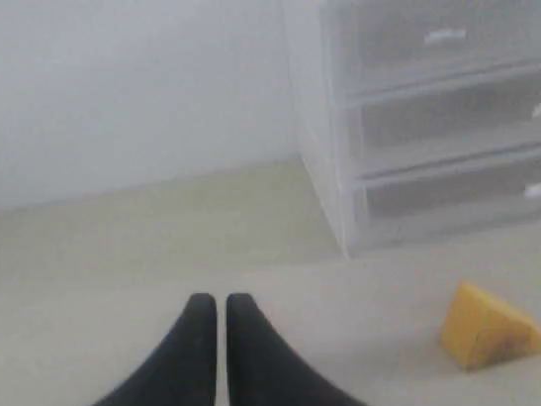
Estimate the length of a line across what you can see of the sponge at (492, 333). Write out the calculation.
Physical size ≈ 5.1 cm
Edges: (472, 370), (508, 304)
Size in the image = √((508 - 472)² + (370 - 304)²) = 75 px
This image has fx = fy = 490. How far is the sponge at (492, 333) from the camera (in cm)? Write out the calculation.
Depth = focal length × physical size / size in the image = 490 × 5.1 / 75 = 33.3 cm
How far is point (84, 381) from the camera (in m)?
0.39
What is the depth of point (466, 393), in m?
0.32
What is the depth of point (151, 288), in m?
0.48
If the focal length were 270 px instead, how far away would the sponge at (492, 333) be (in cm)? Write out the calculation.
Depth = focal length × physical size / size in the image = 270 × 5.1 / 75 = 18.4 cm
